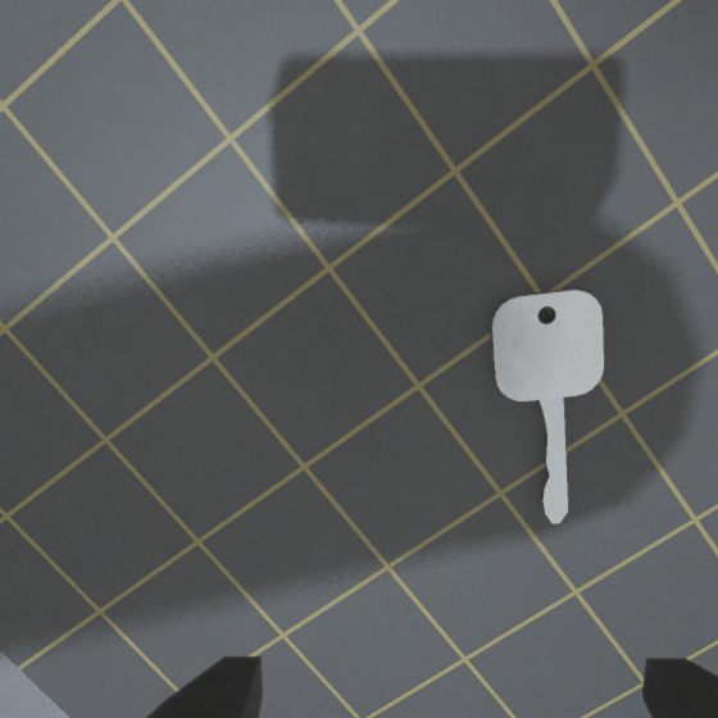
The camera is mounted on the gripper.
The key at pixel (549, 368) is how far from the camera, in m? Somewhere near 0.133 m.
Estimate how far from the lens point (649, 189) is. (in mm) About 126 mm.
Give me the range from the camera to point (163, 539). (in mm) Estimated at 149 mm.
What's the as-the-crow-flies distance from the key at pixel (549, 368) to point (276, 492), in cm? Close to 7.2 cm.
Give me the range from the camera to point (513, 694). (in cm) About 15.8 cm from the camera.
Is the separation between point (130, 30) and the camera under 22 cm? yes
